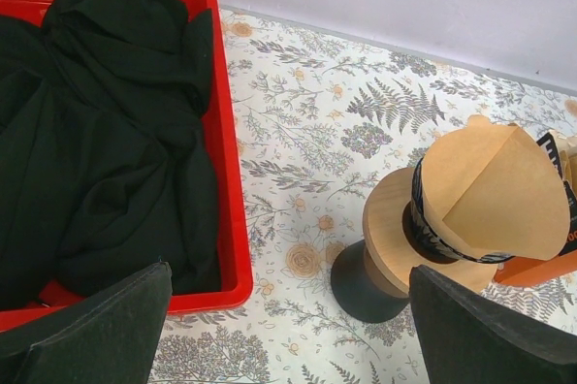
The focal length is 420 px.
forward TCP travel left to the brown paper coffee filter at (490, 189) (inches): 5.4
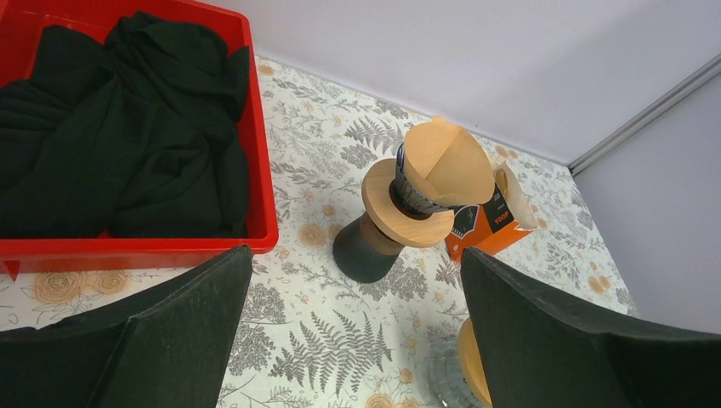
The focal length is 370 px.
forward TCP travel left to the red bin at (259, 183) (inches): 8.6
